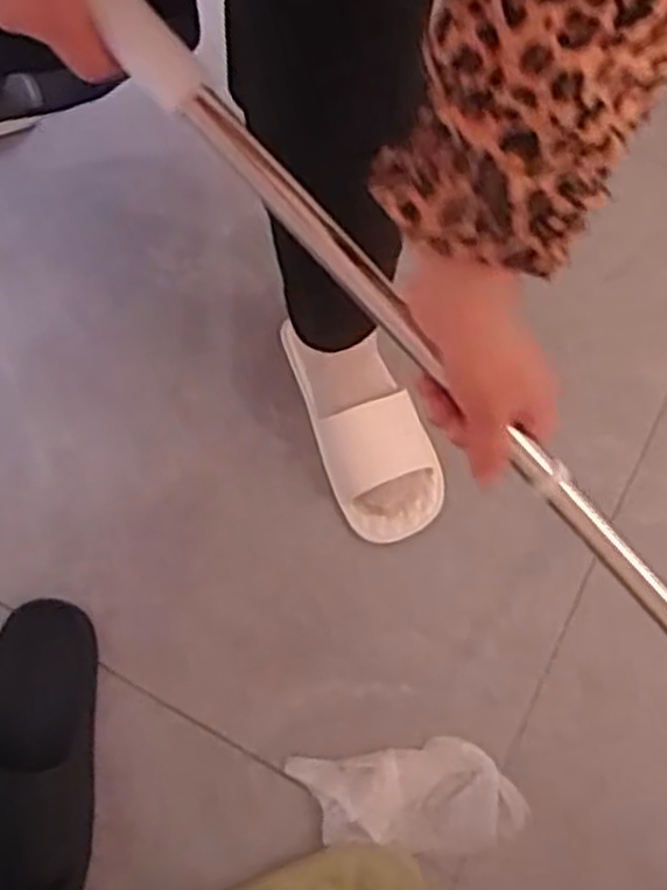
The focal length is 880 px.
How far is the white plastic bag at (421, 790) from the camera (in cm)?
75.1
